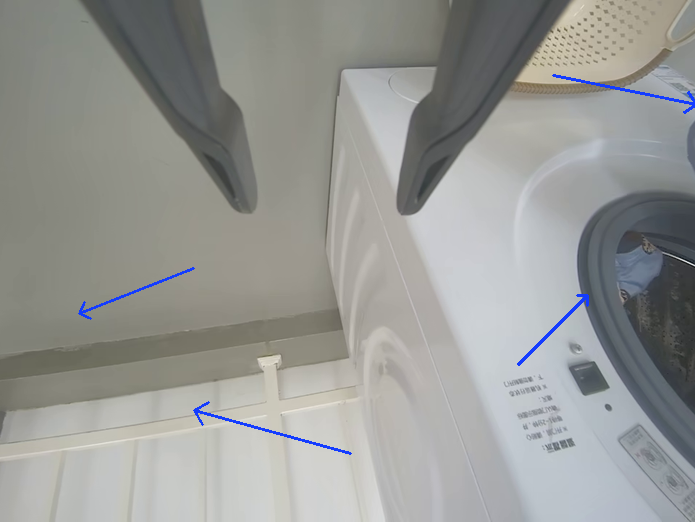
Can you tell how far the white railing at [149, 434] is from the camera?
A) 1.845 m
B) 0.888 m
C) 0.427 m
B
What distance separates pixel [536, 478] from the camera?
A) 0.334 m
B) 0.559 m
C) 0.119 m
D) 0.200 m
D
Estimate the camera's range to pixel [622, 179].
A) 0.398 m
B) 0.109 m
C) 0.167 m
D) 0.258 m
A
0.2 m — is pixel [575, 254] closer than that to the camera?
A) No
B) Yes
A
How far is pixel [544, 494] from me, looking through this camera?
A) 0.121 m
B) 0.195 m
B
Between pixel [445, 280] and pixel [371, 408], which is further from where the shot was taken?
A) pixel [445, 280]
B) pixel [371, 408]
B
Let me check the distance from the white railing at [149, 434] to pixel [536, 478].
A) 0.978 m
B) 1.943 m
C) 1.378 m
A
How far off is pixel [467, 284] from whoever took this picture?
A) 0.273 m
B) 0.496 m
A
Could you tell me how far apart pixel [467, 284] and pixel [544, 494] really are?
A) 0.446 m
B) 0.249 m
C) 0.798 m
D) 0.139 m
D
